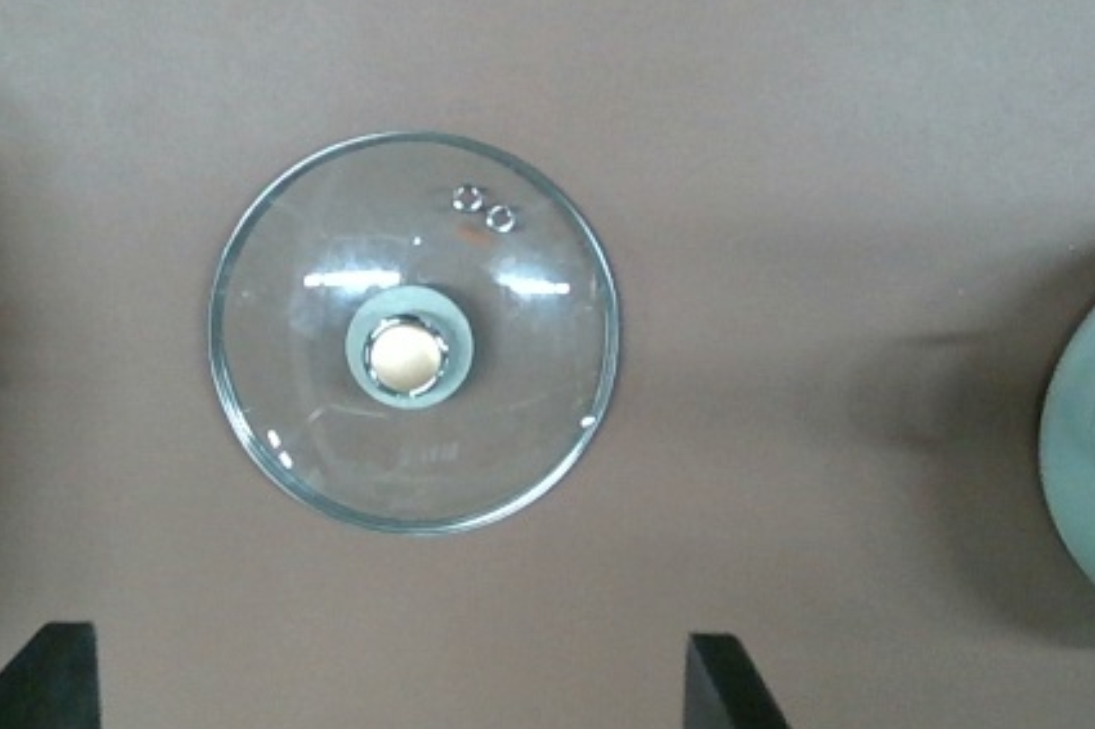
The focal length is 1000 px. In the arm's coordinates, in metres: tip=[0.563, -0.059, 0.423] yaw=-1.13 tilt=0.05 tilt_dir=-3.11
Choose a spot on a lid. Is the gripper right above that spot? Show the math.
Lid: at (413, 331)
Spot straight below the gripper: (452, 326)
Gap right in the image ≈ -0.021 m
Gap up in the image ≈ 0.001 m
Image right, in the arm's axes = (cos(yaw), sin(yaw)) = (cos(-1.13), sin(-1.13)) = (0.427, -0.904)
Image up, in the arm's axes = (-sin(yaw), cos(yaw)) = (0.904, 0.427)
Move = gap right * image right + gap up * image up = -0.021 * (0.427, -0.904) + 0.001 * (0.904, 0.427) = (-0.008, 0.019) m
New position = tip + move = (0.563, -0.059) + (-0.008, 0.019) = (0.555, -0.040) m
Distance to move = sqrt((-0.008)^2 + 0.019^2) = 0.021 m
Lined up (within 0.02 m)? 0.021 >= 0.02, so no
